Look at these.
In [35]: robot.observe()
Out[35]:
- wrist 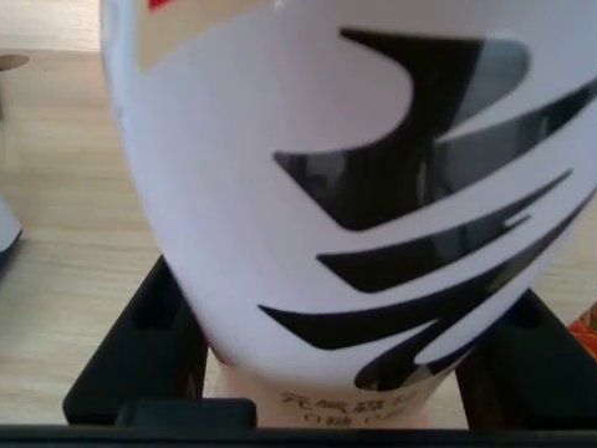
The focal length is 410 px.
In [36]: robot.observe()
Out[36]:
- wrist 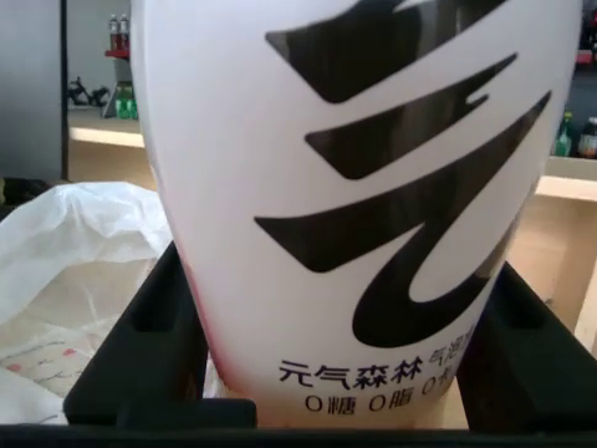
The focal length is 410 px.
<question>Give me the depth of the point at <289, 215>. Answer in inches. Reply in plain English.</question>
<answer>I'd say 2.2 inches.</answer>
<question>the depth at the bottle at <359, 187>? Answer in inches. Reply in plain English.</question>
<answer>Depth: 2.1 inches.</answer>
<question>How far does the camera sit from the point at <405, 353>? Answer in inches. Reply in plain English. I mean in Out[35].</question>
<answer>2.7 inches from the camera.</answer>
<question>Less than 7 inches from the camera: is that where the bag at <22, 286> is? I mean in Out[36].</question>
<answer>No.</answer>
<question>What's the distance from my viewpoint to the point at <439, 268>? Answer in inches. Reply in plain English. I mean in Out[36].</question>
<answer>2.4 inches from the camera.</answer>
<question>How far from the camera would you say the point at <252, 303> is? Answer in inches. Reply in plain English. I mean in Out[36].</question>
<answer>Estimated at 2.6 inches.</answer>
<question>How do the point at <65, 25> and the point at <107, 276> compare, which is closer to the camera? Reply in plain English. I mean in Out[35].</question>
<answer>That would be the point at <107, 276>.</answer>
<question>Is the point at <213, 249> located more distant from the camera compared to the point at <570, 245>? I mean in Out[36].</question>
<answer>No.</answer>
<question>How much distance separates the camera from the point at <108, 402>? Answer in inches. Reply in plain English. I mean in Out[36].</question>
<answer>It's roughly 2.5 inches from the lens.</answer>
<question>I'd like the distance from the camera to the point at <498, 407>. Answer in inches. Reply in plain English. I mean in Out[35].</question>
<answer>Maybe 3.0 inches.</answer>
